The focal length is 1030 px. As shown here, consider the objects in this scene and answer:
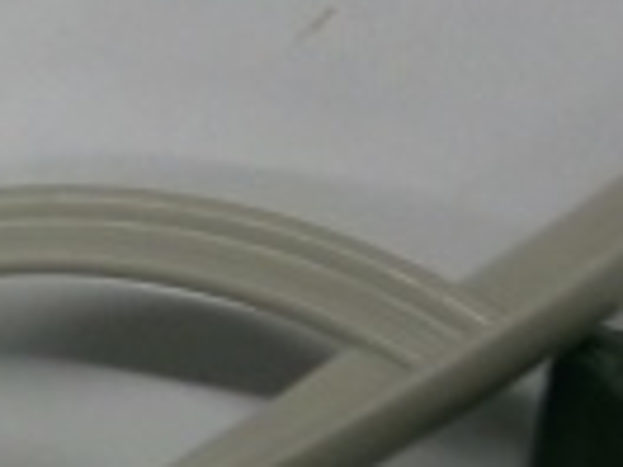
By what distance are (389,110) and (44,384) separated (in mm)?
50

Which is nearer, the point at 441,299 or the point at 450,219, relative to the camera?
the point at 441,299

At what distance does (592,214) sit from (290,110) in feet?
0.14

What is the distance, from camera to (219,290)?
90 mm

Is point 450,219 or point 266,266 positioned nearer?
point 266,266

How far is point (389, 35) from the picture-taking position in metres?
0.13

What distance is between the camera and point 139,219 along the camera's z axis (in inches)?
3.65

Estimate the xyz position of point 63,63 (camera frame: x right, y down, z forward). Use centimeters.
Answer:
(-3.1, -2.1, 12.7)

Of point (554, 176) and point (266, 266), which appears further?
point (554, 176)

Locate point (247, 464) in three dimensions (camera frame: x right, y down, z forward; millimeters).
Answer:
(-5, 18, 80)

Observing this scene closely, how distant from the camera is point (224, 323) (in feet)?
0.38

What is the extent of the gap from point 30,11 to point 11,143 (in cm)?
1.9

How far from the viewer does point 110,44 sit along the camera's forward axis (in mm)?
128

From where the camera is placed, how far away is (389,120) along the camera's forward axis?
123mm

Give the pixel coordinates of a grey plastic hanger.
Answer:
(115,242)

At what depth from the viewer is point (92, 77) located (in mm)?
126

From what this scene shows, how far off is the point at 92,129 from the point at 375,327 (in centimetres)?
5.4

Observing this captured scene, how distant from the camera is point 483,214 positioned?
118mm
